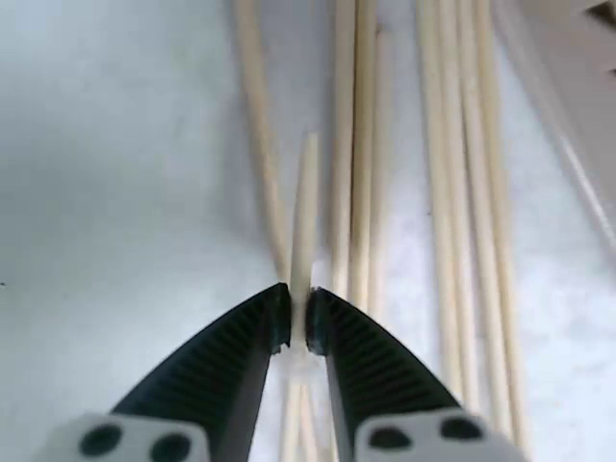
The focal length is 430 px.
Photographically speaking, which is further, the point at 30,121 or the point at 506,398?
the point at 506,398

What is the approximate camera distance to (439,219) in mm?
137

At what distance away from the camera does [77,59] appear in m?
0.12

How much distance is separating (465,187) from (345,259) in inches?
1.72

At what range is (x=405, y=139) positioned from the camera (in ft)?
0.43

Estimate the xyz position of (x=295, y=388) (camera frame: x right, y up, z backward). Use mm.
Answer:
(-7, -53, -148)

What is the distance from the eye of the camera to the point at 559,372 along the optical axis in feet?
0.51

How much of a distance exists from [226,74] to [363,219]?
2.29 inches

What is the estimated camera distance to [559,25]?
10.6cm

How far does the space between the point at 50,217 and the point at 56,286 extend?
2.1cm

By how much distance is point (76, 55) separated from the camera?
11.7 cm

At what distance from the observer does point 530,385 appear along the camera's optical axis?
15.6 cm

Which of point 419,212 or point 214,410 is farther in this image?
point 419,212

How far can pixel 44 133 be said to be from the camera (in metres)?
0.12

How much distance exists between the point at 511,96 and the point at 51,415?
177 mm

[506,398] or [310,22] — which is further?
[506,398]

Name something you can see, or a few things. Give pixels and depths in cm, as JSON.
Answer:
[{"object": "others", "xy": [461, 192], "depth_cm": 13.5}, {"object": "basket", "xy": [577, 87], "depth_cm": 11.5}]

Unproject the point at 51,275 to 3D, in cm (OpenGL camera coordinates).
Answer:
(-8.0, -1.3, -13.1)
